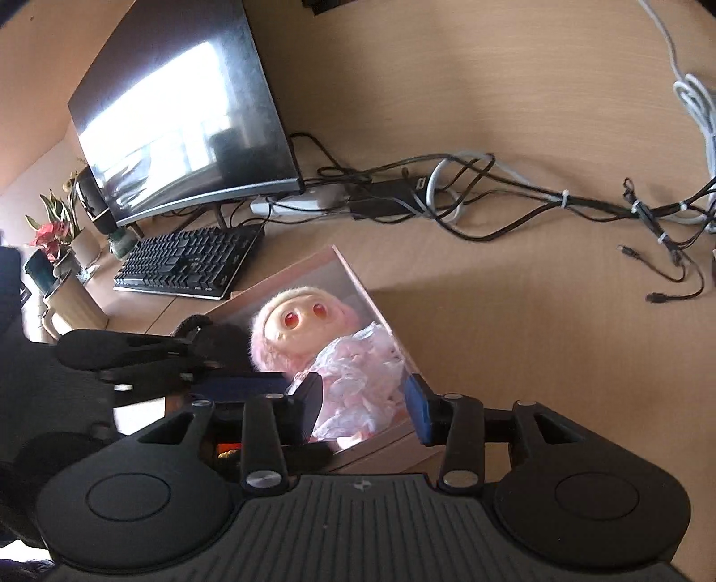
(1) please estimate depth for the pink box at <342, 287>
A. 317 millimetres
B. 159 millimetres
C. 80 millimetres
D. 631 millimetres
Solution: A.
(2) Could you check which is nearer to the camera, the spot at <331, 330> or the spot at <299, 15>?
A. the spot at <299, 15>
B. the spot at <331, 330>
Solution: B.
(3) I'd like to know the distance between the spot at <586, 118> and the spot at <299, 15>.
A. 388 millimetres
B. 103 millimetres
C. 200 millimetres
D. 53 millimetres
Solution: A.
